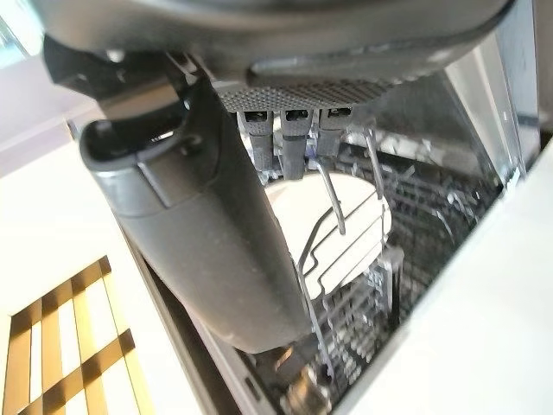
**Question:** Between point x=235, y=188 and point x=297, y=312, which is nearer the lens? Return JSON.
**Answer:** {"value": "point x=235, y=188"}

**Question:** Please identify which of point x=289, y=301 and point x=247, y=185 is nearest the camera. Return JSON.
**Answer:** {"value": "point x=247, y=185"}

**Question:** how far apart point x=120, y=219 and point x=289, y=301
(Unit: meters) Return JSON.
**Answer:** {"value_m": 0.062}

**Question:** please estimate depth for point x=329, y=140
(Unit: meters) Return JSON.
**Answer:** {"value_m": 0.150}

